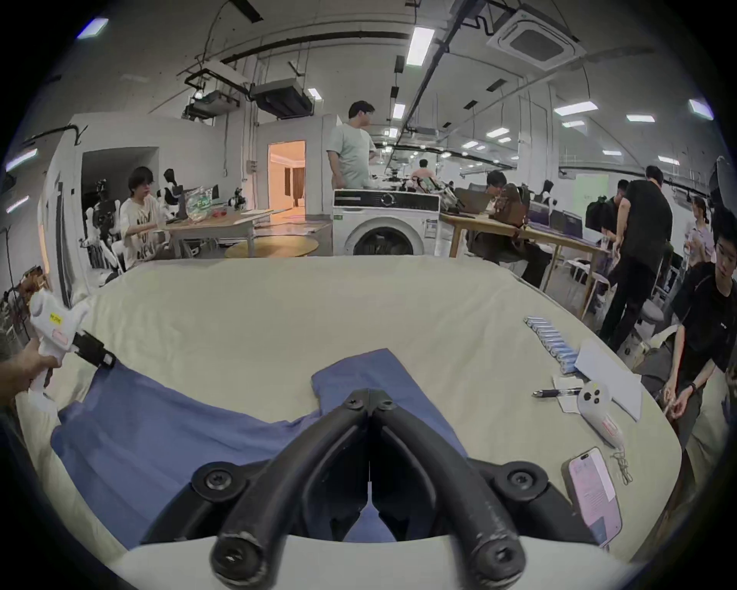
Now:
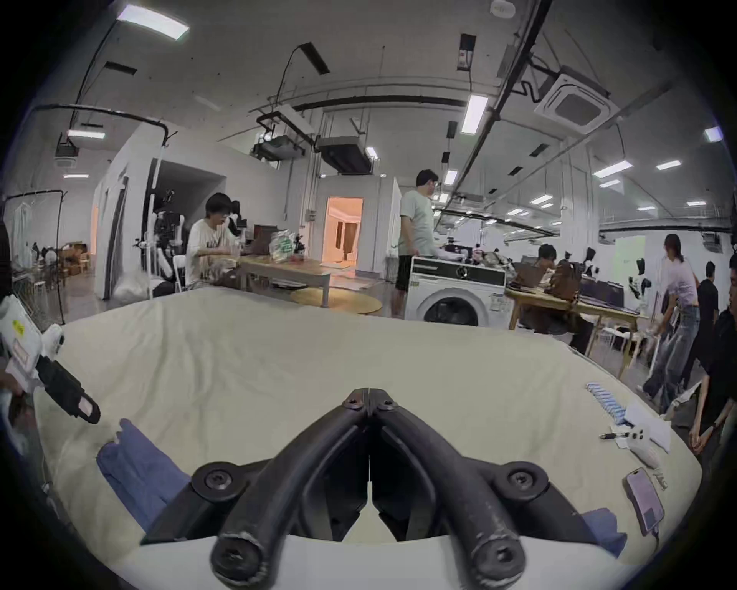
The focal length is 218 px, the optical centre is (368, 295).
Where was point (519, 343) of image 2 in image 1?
[449, 271]
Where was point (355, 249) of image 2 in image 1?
[304, 193]
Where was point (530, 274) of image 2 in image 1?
[473, 199]
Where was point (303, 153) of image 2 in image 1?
[238, 105]
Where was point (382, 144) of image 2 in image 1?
[324, 83]
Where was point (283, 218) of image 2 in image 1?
[224, 175]
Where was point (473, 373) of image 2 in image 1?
[372, 307]
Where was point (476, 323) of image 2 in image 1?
[411, 253]
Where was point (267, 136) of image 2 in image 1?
[198, 95]
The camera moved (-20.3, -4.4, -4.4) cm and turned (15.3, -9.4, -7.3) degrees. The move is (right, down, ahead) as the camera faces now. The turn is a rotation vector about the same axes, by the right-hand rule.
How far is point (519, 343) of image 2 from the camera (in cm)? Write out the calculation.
Match in image 1: (449, 271)
Lens distortion: too large to triangulate
Estimated depth ≈ 75.2 cm
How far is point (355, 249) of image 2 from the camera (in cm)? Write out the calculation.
Match in image 1: (304, 193)
Lens distortion: too large to triangulate
Estimated depth ≈ 634.5 cm
